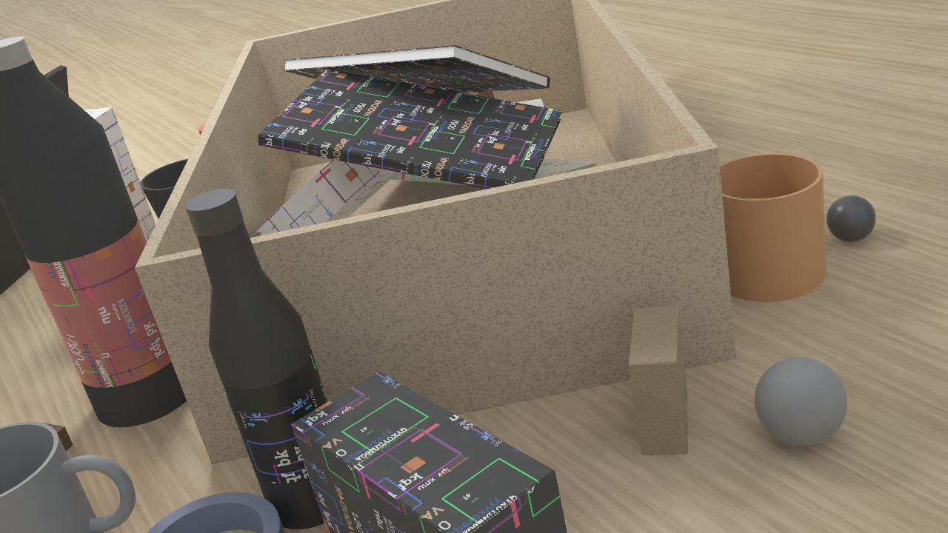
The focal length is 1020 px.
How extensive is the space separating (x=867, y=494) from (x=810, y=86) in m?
0.71

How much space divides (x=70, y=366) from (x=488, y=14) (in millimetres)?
618

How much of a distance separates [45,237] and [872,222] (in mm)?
659

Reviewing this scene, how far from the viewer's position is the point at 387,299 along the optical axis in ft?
2.35

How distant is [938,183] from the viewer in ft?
3.08

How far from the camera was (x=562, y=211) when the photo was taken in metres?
0.69

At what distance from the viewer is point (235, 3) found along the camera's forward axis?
92.42 inches

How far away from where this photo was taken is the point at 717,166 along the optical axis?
0.69 meters

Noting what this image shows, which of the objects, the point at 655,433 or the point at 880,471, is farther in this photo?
the point at 655,433

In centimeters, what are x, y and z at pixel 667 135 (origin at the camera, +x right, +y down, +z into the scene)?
(15.0, -10.1, 79.3)

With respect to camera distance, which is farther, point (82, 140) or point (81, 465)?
point (82, 140)

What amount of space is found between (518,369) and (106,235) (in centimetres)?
32.6

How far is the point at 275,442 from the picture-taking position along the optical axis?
0.65 meters

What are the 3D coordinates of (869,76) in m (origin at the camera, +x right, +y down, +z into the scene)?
(0.466, -0.224, 1.204)

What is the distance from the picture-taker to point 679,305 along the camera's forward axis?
2.408 ft

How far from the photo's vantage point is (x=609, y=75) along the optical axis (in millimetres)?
1035

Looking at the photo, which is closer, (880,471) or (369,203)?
(880,471)
